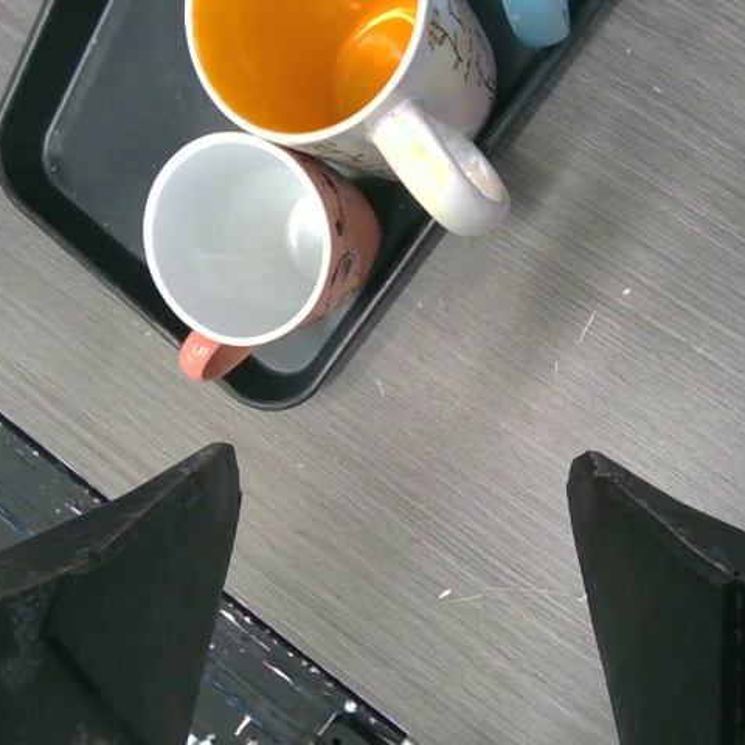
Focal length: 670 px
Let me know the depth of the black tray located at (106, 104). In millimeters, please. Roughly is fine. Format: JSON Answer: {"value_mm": 379}
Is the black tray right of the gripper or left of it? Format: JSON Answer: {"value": "left"}
